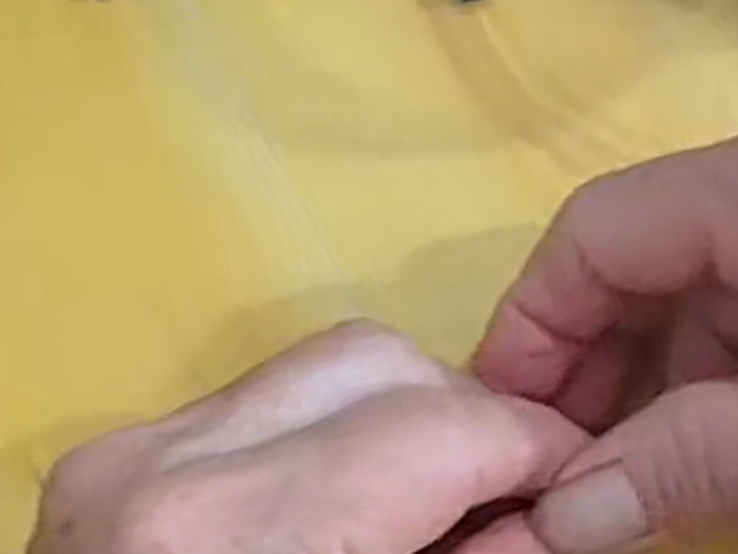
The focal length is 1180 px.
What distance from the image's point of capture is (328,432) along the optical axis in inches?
7.03

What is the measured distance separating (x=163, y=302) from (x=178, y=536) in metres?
0.096

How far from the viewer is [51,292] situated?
251 mm

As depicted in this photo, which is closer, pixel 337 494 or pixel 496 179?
pixel 337 494

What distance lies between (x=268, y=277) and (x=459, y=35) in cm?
6.7

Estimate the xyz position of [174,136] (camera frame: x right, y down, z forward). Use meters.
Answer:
(-0.041, -0.030, 0.259)

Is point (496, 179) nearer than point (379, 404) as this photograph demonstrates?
No

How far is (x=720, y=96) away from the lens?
0.242m

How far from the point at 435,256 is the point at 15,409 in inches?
3.50

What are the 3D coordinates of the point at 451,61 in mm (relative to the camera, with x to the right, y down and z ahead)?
(18, -47, 255)

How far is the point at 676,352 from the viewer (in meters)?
0.218

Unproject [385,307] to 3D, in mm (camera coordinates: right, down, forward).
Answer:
(4, 6, 239)

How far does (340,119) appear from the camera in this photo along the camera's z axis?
25.5 cm

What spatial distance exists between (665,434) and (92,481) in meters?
0.087

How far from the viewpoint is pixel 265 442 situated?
17.7cm

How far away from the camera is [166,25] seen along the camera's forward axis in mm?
267

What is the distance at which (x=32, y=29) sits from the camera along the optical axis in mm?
270

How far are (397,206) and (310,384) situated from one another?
0.069 metres

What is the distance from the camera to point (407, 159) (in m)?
0.250

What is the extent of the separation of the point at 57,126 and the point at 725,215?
15.1cm

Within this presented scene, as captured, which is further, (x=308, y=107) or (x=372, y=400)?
(x=308, y=107)
